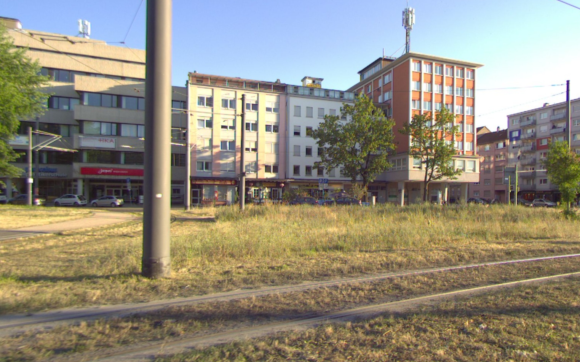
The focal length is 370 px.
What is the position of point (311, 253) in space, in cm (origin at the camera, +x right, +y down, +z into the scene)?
(54, 169, 899)

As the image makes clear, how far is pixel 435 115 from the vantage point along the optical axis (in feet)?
169

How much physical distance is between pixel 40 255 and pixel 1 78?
1339 inches

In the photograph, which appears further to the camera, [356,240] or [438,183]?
[438,183]

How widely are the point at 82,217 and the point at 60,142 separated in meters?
45.7

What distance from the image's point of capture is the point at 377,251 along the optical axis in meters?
9.14

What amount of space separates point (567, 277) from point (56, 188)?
7983 cm

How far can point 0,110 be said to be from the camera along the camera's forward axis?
3432cm

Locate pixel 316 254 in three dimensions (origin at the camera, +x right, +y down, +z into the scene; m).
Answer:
(0.66, 1.73, 9.12)

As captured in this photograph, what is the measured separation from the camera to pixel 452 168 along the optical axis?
190ft

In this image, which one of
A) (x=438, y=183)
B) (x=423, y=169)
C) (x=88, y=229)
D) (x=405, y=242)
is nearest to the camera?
(x=405, y=242)

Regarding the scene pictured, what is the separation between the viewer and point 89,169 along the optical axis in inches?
2159

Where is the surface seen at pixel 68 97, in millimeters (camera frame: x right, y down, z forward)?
(-33047, -12015, 59401)

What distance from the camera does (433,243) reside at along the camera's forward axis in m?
10.5

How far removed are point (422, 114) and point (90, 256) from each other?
55992 millimetres

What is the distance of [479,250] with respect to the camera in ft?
29.5

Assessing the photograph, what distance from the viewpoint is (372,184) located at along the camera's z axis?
218ft

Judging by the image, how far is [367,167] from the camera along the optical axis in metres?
49.0

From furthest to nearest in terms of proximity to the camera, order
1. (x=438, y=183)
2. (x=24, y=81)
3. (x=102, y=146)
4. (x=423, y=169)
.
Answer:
(x=438, y=183)
(x=102, y=146)
(x=423, y=169)
(x=24, y=81)

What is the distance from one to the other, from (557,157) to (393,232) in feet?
50.8

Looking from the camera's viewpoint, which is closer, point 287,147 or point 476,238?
point 476,238

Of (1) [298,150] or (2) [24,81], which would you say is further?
(1) [298,150]

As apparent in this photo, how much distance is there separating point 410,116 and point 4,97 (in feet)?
145
